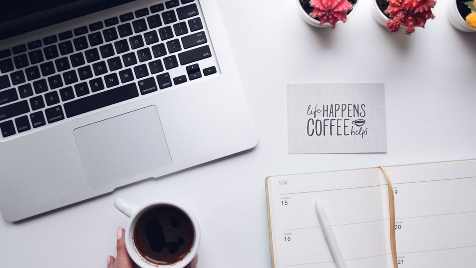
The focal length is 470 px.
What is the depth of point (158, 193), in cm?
60.7
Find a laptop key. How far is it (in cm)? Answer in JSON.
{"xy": [101, 99], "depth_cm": 58.4}
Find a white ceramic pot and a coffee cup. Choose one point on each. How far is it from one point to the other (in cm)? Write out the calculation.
White ceramic pot: pixel (453, 3), depth ~ 60.6 cm
Coffee cup: pixel (161, 234), depth ~ 57.0 cm
Offset across the image ~ 46.6 cm
Depth offset = 60.6 - 57.0 = 3.6 cm
Total distance = sqrt(offset across the image**2 + depth offset**2) = sqrt(46.6**2 + 3.6**2) = 46.7 cm
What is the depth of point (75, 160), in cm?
58.4
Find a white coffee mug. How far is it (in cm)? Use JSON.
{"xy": [130, 231], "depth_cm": 54.8}
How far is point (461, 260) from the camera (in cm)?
61.5
